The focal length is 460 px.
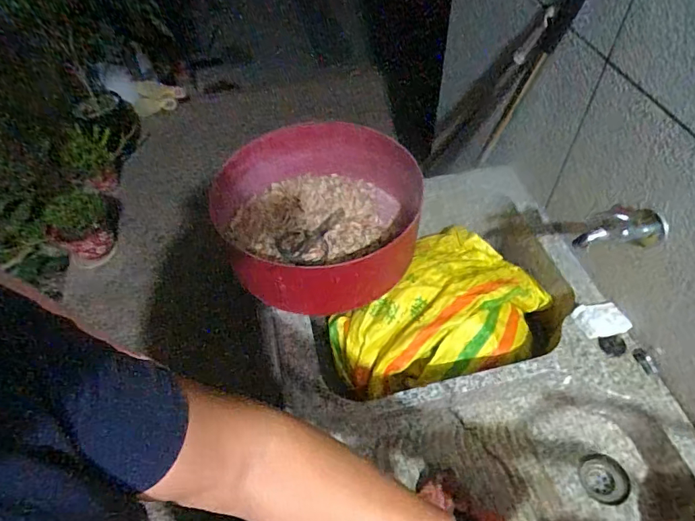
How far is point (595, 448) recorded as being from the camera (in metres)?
0.694

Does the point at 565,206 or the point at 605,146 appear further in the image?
the point at 565,206

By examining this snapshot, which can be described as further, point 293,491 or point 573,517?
point 573,517

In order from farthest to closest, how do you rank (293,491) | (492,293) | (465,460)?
(492,293), (465,460), (293,491)

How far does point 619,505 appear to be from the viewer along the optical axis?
64.0cm

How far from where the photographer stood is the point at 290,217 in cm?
81.7

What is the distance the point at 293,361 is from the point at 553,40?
658 millimetres

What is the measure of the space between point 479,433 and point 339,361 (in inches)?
10.24

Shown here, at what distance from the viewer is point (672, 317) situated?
0.633 m

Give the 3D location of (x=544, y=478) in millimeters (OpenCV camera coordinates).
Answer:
(282, 313, 663)

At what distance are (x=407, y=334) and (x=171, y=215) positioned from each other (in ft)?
1.375

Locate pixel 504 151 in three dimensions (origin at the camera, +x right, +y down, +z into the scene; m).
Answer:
(0.320, -0.221, 0.941)

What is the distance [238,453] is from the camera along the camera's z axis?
1.080 feet

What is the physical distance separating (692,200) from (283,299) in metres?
0.575

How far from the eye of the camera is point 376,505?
0.351 m

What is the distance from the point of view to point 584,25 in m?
0.692

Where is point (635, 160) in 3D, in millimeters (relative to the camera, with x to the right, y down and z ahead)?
(405, -141, 651)

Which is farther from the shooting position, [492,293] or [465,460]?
[492,293]

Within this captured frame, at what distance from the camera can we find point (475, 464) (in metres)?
0.663

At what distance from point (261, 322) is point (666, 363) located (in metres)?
0.604

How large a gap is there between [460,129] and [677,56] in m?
0.570

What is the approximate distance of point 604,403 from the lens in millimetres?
688

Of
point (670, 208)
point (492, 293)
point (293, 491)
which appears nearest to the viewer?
point (293, 491)
